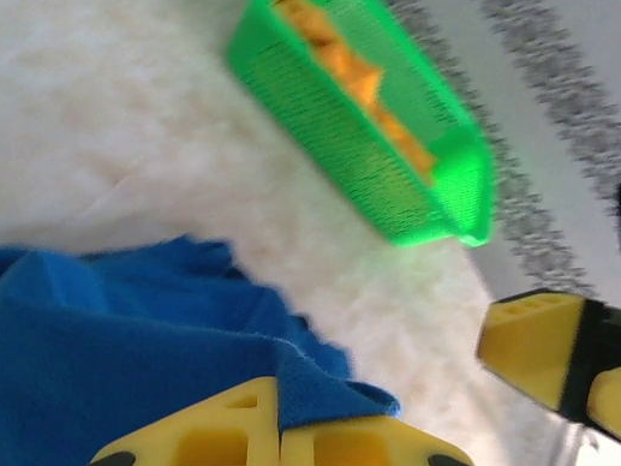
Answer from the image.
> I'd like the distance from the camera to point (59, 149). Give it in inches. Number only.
12.5
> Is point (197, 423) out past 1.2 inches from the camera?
yes
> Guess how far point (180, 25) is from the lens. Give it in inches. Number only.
18.6
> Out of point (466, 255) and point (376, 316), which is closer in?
point (376, 316)
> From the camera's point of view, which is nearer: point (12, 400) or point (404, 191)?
point (12, 400)
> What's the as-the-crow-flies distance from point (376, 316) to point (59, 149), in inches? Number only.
13.0
